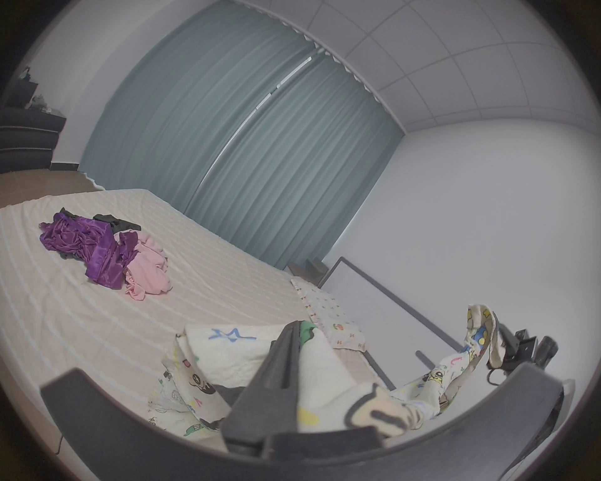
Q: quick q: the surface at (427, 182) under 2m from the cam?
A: Yep.
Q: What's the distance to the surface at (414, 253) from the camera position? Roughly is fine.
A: 1.1m.
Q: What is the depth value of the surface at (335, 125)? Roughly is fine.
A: The surface at (335, 125) sits about 1.6m away.
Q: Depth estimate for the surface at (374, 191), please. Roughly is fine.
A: I'd say 1.9m.
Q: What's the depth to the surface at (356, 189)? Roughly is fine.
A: The camera is 1.9m from the surface at (356, 189).
